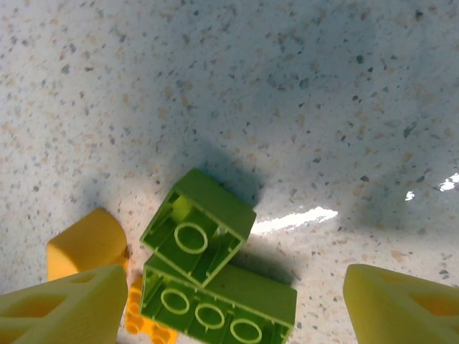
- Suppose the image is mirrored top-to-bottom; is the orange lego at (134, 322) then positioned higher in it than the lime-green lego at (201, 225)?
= yes
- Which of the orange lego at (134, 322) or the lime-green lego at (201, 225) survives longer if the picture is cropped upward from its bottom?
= the lime-green lego
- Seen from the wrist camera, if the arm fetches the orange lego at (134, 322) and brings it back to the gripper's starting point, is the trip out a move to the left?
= yes
